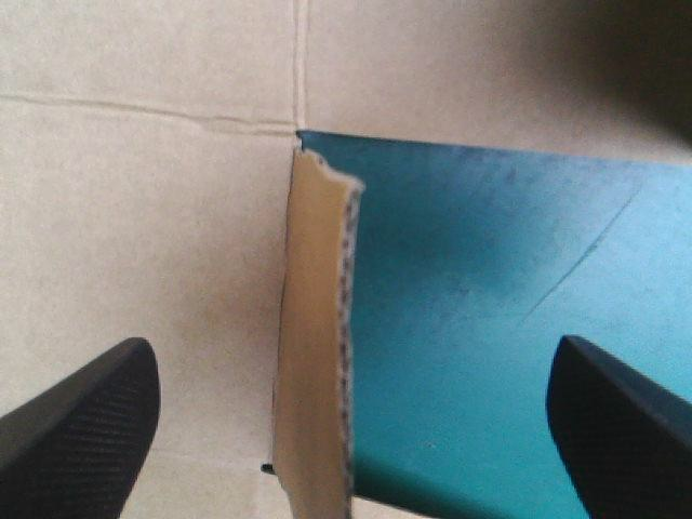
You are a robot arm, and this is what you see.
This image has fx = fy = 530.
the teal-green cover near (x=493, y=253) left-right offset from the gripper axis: 0.040 m to the right
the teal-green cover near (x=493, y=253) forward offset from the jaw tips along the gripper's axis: 0.035 m
